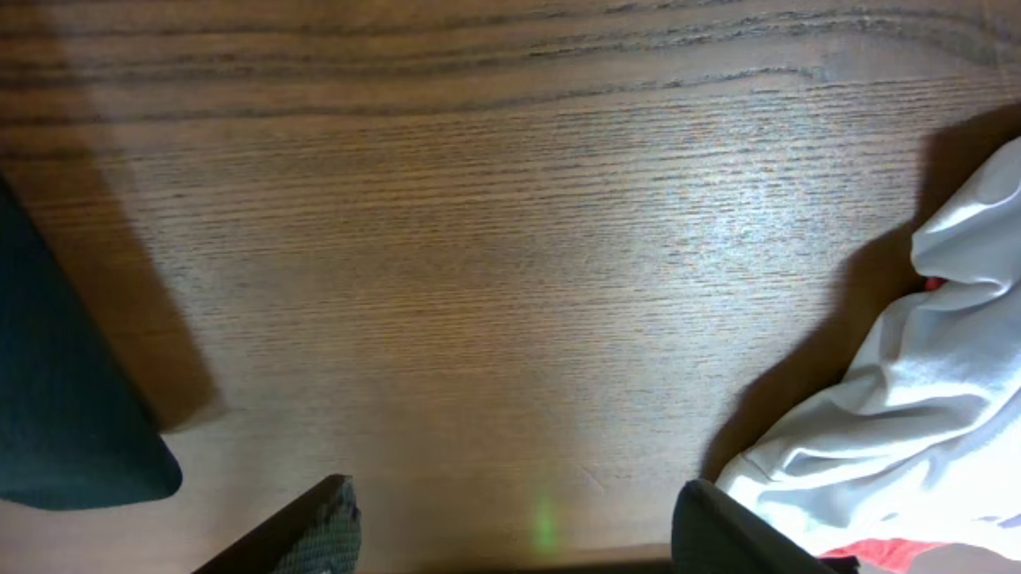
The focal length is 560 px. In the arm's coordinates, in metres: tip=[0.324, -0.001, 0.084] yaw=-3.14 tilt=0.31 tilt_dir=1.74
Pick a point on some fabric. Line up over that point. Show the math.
Fabric: at (70, 452)
Going straight down, the gripper lands at: (500, 207)
Offset right in the image ≈ -0.148 m
Offset up in the image ≈ -0.075 m
Image right, in the arm's axes = (cos(yaw), sin(yaw)) = (cos(-3.14), sin(-3.14)) = (-1.000, -0.002)
Image up, in the arm's axes = (-sin(yaw), cos(yaw)) = (0.002, -1.000)
Move = offset right × image right + offset up × image up = -0.148 × (-1.000, -0.002) + (-0.075) × (0.002, -1.000) = (0.148, 0.075) m
Target = tip + move = (0.324, -0.001) + (0.148, 0.075) = (0.472, 0.074) m
Length of the move = √(0.148² + 0.075²) = 0.166 m
Lined up already (within 0.02 m)? 0.166 ≥ 0.02, so no
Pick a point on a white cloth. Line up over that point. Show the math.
White cloth: at (916, 455)
Going straight down, the gripper lands at: (500, 207)
Offset right in the image ≈ 0.147 m
Offset up in the image ≈ -0.082 m
Image right, in the arm's axes = (cos(yaw), sin(yaw)) = (cos(-3.14), sin(-3.14)) = (-1.000, -0.002)
Image up, in the arm's axes = (-sin(yaw), cos(yaw)) = (0.002, -1.000)
Move = offset right × image right + offset up × image up = 0.147 × (-1.000, -0.002) + (-0.082) × (0.002, -1.000) = (-0.147, 0.082) m
Target = tip + move = (0.324, -0.001) + (-0.147, 0.082) = (0.177, 0.081) m
Length of the move = √((-0.147)² + 0.082²) = 0.168 m
Lined up already (within 0.02 m)? 0.168 ≥ 0.02, so no
